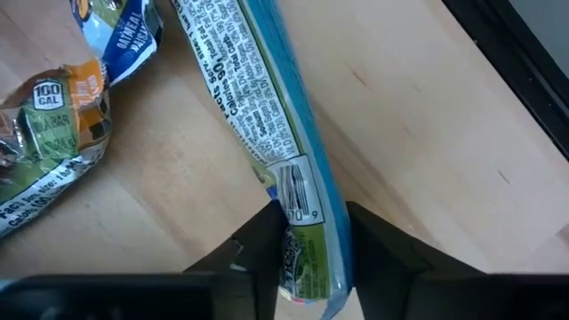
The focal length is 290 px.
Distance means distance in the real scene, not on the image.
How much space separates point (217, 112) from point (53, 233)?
0.251ft

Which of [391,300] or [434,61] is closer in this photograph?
[391,300]

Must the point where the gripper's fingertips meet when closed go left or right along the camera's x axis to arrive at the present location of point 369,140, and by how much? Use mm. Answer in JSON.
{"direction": "right", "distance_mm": 22}

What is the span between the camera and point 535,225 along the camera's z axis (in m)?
0.119

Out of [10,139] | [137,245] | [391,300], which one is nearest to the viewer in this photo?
[391,300]

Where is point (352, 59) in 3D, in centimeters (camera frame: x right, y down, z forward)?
(2.5, -4.0, 11.1)

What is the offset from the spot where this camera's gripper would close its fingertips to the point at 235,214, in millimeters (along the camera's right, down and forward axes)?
(-30, 1, 2)

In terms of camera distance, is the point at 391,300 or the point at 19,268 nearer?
the point at 391,300

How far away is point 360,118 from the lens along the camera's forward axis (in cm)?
11.3

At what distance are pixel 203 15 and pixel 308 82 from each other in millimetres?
44

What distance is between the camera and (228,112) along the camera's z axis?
0.084 m

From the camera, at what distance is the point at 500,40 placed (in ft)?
0.376

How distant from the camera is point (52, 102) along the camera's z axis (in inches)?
3.37

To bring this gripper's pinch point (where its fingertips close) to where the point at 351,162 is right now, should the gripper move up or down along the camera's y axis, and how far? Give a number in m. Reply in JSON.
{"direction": "up", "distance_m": 0.019}

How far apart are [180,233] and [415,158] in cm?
9.7

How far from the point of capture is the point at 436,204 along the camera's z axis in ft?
0.382

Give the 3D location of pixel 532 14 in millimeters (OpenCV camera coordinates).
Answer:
(97, -58, 112)

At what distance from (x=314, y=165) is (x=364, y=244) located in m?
0.026

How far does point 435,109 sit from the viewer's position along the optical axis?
114mm

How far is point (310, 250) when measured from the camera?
0.082m

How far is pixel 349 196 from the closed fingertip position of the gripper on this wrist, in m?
0.016

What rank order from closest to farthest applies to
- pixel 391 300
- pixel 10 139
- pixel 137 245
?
pixel 391 300
pixel 10 139
pixel 137 245

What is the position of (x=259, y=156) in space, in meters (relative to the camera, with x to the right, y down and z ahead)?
(-0.008, -0.002, 0.086)

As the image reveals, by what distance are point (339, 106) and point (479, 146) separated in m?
0.060

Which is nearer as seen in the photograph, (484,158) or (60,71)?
(60,71)

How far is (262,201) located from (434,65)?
8.7cm

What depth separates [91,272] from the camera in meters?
0.109
